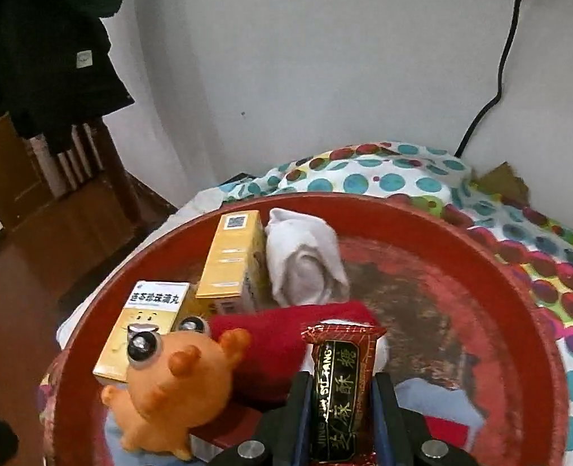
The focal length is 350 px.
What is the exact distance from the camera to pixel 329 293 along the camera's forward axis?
0.762 ft

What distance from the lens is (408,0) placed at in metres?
0.303

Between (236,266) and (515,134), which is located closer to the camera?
(236,266)

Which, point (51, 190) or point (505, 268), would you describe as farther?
point (51, 190)

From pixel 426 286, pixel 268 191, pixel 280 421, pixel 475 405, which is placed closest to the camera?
pixel 280 421

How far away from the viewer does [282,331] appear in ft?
0.546

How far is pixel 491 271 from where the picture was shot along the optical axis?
20.4 centimetres

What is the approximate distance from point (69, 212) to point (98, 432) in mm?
2278

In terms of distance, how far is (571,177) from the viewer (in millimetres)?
256

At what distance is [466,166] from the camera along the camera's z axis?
0.343 meters

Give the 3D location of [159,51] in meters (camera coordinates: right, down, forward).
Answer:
(-0.363, -0.510, 0.823)

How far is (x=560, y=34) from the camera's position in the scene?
199 millimetres

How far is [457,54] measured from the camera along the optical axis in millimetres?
297

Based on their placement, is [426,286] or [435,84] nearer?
[426,286]

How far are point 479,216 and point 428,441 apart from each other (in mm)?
287

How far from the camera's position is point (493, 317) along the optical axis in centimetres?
20.3

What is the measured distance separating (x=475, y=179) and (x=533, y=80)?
0.138m

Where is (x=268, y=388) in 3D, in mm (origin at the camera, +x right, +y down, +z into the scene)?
(-10, 73, 153)

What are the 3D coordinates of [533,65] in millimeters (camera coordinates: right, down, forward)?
(217, -172, 237)

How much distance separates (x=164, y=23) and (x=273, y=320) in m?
0.865

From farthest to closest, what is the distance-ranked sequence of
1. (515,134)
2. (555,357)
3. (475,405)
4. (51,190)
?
(51,190) → (515,134) → (475,405) → (555,357)

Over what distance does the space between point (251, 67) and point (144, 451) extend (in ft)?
1.943

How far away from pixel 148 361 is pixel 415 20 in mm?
389
